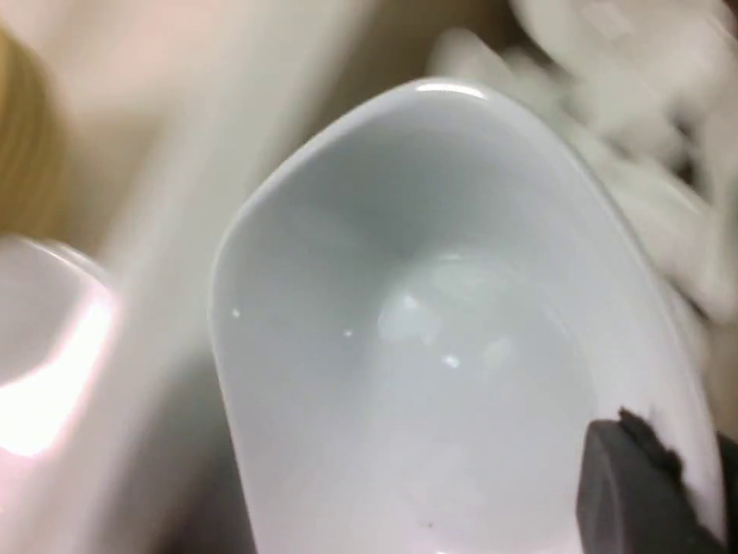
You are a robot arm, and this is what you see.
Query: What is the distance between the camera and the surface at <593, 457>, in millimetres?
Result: Approximately 100 mm.
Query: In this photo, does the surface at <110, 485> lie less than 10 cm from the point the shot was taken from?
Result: Nope.
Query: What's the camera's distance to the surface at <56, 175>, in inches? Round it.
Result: Approximately 16 in.
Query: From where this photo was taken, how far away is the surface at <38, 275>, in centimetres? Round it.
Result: Approximately 36 cm.
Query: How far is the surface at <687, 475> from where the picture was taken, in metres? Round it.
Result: Approximately 0.10 m.
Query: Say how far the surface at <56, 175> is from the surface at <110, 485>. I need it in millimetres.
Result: Approximately 197 mm.
